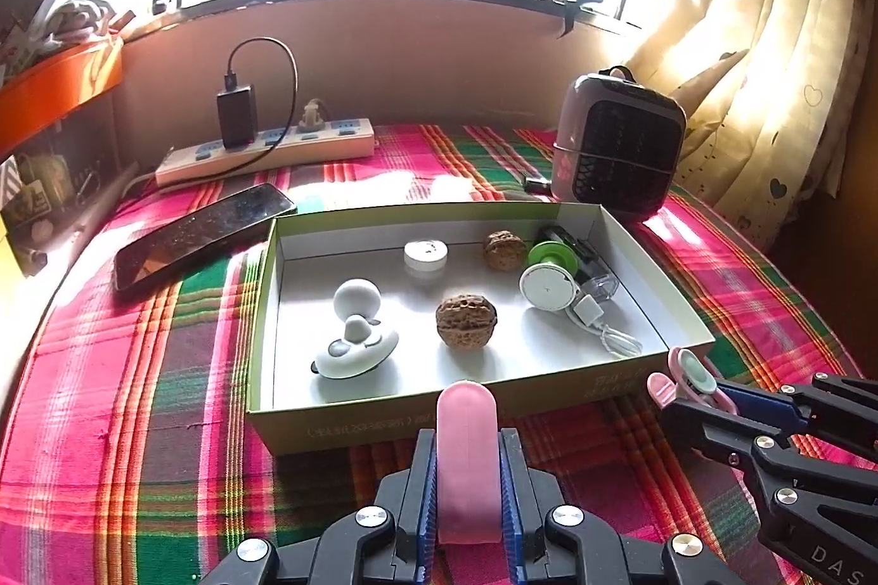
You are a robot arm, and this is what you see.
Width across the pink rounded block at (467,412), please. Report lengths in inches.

Probably around 0.7 in.

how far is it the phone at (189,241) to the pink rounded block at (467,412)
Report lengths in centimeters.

Estimated: 26.4 cm.

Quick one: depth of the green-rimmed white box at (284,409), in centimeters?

13.2 cm or so.

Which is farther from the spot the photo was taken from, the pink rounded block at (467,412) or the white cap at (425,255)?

The more distant is the white cap.

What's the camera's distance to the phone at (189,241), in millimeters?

Roughly 237 mm from the viewpoint.

